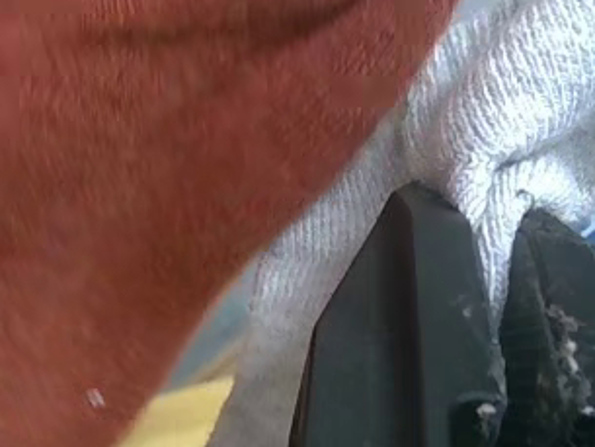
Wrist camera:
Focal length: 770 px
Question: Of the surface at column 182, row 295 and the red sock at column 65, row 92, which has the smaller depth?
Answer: the red sock at column 65, row 92

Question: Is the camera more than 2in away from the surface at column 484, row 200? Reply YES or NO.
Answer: YES

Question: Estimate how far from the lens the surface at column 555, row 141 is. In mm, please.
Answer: 86mm

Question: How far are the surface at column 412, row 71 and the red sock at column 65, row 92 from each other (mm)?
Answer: 41mm

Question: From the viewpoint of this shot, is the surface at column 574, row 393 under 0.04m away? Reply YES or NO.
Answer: NO

